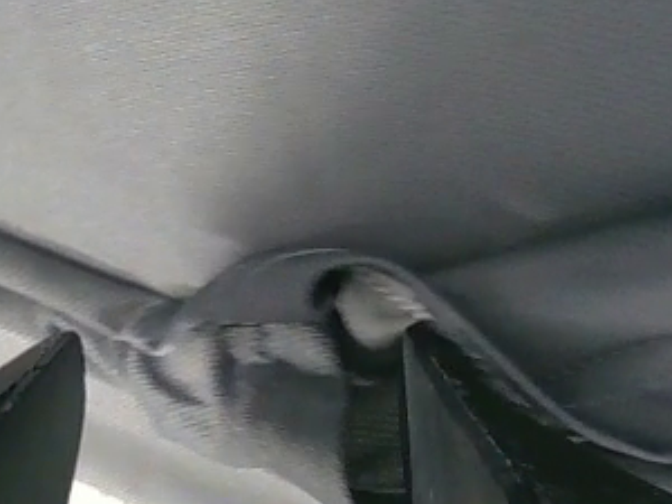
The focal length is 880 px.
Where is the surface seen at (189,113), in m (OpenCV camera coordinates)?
(-0.024, -0.022, 0.141)

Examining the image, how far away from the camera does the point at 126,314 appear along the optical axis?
179mm

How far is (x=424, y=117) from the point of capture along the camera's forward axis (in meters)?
0.125

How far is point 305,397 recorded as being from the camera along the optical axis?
0.153 metres

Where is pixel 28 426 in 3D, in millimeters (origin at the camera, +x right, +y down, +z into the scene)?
(-40, 23, 111)

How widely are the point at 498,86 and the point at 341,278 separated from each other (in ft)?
0.142

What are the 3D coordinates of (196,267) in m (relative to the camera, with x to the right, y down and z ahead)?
(-0.027, 0.003, 0.170)

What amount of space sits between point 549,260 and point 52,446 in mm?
77

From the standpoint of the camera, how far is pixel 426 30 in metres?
0.115

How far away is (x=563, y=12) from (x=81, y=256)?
0.377 feet

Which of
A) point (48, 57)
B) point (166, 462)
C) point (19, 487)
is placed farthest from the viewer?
point (166, 462)

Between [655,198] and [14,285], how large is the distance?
0.434 feet

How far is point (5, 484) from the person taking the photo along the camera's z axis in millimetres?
103

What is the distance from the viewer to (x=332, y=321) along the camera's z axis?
0.148 meters

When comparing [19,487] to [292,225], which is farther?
[292,225]

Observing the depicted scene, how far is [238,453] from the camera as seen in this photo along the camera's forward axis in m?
0.162

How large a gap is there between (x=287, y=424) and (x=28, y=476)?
0.052 m

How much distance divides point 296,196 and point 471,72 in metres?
0.040

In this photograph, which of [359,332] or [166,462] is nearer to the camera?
[359,332]

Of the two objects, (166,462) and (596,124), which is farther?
(166,462)

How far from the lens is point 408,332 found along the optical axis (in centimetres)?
14.2

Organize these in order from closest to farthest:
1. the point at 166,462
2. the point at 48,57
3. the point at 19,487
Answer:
the point at 19,487 < the point at 48,57 < the point at 166,462

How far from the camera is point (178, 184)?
0.508ft
